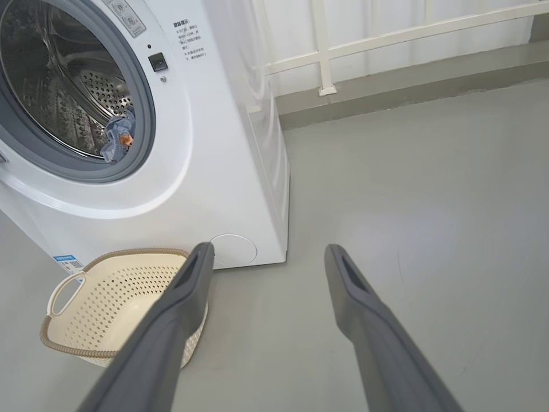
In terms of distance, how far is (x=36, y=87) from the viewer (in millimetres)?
593

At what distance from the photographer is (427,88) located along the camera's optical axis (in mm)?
1082

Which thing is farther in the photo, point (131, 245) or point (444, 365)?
point (131, 245)

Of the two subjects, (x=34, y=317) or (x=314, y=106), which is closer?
(x=34, y=317)

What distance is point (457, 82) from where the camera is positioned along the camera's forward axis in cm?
106.1

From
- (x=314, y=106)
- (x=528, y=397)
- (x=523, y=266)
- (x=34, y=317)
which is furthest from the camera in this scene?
(x=314, y=106)

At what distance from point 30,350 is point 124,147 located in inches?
21.84

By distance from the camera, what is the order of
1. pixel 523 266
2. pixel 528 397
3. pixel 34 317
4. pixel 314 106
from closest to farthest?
pixel 528 397, pixel 523 266, pixel 34 317, pixel 314 106

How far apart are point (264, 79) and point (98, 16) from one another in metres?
0.396

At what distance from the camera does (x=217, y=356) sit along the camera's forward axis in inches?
19.97

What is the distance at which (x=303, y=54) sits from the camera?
113.4 cm

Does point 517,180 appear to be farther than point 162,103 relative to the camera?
Yes

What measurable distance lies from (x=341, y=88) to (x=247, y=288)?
978 mm

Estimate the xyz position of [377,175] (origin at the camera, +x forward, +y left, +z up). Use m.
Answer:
(0.816, -0.295, 0.086)

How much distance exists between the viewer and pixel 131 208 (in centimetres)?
56.0

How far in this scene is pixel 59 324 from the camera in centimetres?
52.0

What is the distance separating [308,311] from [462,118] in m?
0.849

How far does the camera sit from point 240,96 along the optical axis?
0.427 metres

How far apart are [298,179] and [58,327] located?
70.2 cm

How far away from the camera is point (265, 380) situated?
454mm

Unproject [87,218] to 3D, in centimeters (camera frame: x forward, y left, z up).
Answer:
(56.5, 39.1, -2.7)

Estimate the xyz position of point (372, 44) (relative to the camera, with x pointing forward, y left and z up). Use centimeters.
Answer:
(109.0, -37.9, 62.1)

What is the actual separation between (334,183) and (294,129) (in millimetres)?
473
